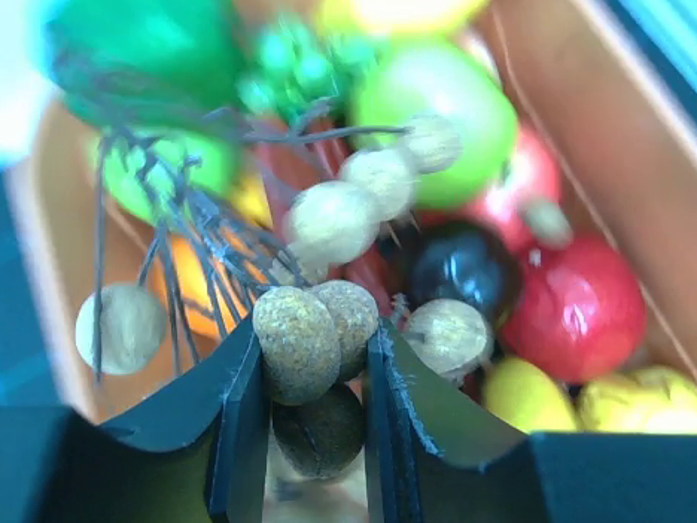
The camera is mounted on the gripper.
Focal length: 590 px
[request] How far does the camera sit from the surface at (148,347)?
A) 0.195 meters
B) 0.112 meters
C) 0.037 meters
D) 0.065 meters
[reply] A
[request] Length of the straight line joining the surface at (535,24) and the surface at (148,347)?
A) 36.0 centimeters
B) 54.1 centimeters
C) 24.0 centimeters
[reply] C
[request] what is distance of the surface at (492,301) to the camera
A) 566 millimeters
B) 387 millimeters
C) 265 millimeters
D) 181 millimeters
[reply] C
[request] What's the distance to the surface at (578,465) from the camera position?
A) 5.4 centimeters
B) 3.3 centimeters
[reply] B
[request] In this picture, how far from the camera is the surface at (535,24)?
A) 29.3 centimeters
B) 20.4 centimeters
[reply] A
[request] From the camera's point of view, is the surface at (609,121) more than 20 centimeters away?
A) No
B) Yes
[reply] B
